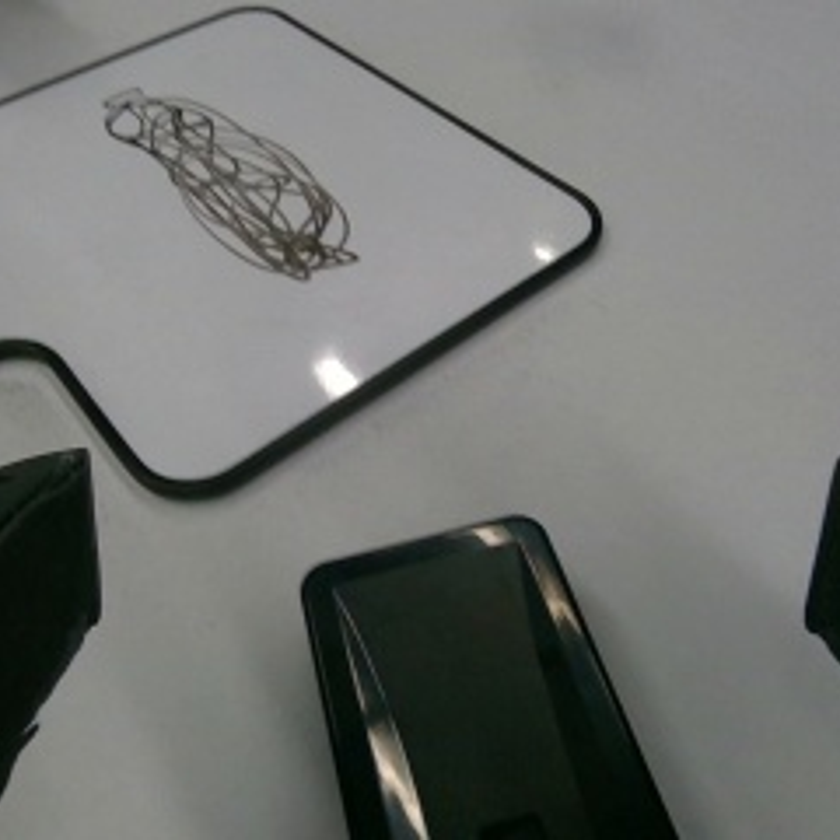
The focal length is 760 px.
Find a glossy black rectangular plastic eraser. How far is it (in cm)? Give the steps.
Location: (484, 743)
Edge pixels: (329, 729), (603, 674)
Size in the image = √((603 − 329)² + (729 − 674)²) = 279 px
True size ≈ 4.8 cm
Depth = focal length × true size ÷ size in the image = 760 × 4.8 ÷ 279 = 13.1 cm
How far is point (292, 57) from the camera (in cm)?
30.4
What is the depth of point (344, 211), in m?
0.244
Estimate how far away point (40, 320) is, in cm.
22.3
